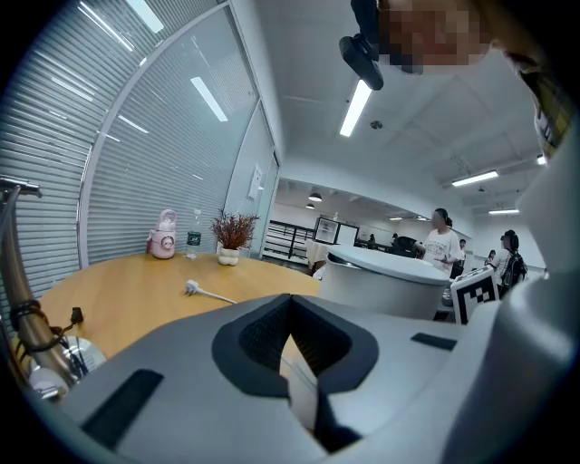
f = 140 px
Can you tell how far pixel x=283, y=262 is from the camera? Answer in a sentence. From the lens, pixel x=283, y=262 is about 3.37 m away.
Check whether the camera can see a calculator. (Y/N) N
